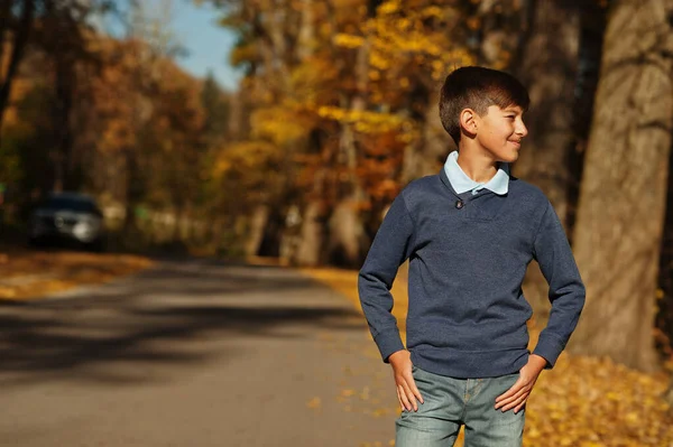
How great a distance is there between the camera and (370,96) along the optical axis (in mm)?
33406

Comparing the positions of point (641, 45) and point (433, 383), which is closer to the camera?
point (433, 383)

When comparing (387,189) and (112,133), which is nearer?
(387,189)

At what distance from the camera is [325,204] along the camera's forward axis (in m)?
42.2

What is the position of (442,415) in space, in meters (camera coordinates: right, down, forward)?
(0.32, 0.59, 3.62)

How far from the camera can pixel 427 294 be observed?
143 inches

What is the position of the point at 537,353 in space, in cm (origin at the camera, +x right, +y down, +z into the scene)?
(61, 40, 361)

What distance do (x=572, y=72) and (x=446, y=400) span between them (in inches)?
525

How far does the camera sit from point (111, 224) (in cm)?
6431

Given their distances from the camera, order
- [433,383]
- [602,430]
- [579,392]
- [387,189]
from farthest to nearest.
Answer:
[387,189]
[579,392]
[602,430]
[433,383]

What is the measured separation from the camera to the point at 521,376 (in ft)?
11.8

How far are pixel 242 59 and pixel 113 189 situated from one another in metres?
22.4

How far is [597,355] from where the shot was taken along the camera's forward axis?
12.3 m

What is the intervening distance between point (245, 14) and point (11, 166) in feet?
33.3

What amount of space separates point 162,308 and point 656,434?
32.7 ft

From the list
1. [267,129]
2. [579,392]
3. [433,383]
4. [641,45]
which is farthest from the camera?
[267,129]

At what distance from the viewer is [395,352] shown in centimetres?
360

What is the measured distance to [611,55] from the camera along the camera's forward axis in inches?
490

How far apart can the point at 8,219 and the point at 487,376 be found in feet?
132

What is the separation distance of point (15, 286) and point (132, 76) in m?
37.2

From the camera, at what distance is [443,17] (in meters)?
24.5

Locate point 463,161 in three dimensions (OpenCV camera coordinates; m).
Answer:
(0.41, -0.20, 3.78)

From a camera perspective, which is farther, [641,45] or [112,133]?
[112,133]
